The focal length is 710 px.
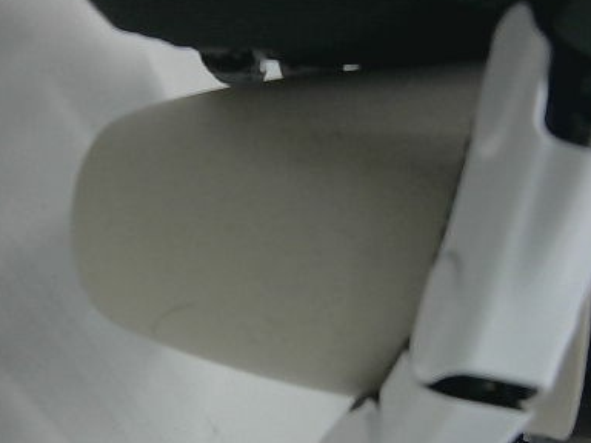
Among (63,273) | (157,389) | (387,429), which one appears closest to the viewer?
(387,429)

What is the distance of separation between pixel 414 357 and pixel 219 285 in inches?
1.61

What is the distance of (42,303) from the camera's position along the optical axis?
220mm

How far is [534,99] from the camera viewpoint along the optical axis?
0.073m

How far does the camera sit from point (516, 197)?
7.6 centimetres

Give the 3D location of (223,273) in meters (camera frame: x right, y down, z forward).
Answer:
(-0.012, 0.009, 0.120)

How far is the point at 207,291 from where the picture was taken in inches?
4.81

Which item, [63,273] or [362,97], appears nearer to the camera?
[362,97]

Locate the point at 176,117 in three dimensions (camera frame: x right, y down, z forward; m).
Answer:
(-0.022, -0.019, 0.133)

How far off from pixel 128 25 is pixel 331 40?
27 mm

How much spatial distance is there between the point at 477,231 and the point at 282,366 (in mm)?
54

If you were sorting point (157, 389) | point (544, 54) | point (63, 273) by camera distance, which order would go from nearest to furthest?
point (544, 54)
point (63, 273)
point (157, 389)

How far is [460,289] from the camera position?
0.273 ft

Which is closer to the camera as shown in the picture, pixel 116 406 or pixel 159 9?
pixel 159 9

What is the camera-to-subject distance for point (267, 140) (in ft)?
0.389

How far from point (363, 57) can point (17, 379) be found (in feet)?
0.510

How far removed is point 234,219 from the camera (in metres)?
0.119

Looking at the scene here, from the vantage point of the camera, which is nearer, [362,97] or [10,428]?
[362,97]

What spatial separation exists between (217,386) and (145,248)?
0.634 feet

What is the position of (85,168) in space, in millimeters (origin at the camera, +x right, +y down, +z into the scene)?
(-41, -10, 139)

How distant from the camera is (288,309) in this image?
0.115 meters

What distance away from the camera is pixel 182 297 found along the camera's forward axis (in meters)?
0.126

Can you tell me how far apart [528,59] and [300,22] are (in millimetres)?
31
